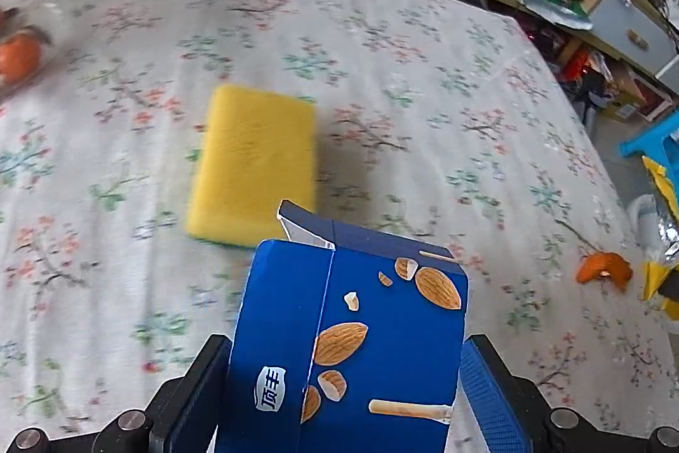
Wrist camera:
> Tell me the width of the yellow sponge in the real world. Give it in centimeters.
Approx. 5.6 cm.
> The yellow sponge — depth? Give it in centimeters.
Approx. 18.3 cm.
